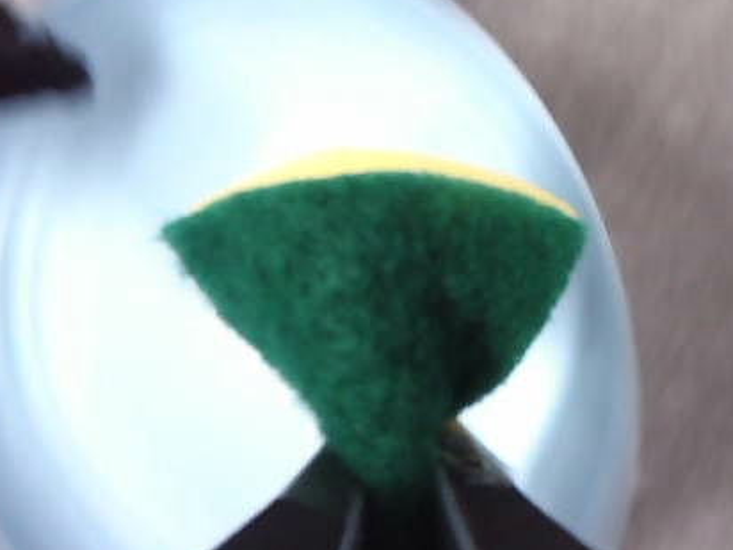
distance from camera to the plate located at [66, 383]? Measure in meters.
Around 0.268 m
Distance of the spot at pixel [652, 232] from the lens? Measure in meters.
Around 0.284 m
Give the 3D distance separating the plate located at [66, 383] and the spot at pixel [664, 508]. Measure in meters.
Around 0.198 m
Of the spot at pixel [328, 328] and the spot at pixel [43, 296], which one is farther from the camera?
The spot at pixel [43, 296]
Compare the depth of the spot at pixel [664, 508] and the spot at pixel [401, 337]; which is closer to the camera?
The spot at pixel [401, 337]
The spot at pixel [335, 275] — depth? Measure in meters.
Around 0.099 m
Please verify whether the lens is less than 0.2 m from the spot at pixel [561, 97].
Nope
